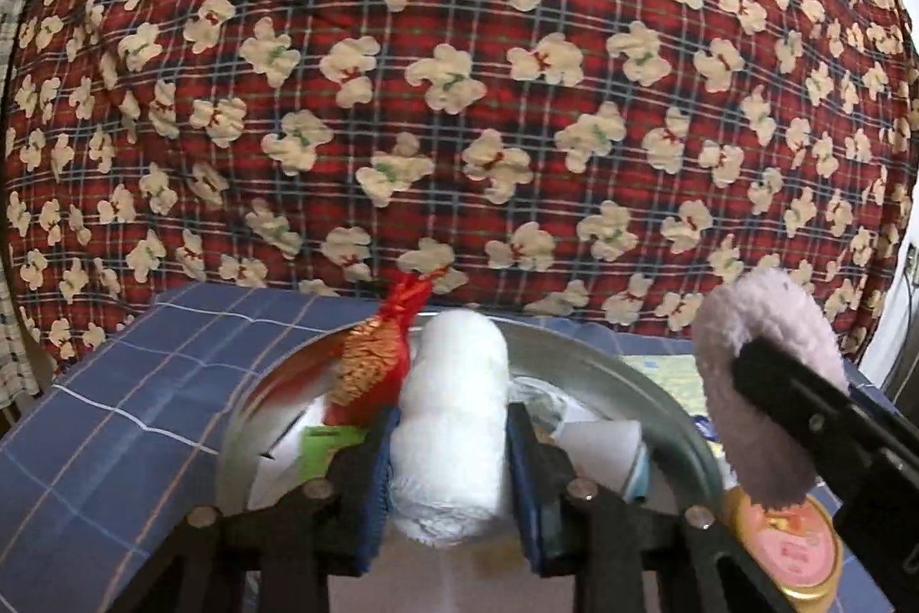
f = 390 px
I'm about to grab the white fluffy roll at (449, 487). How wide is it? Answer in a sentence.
The estimated width of the white fluffy roll at (449, 487) is 0.029 m.
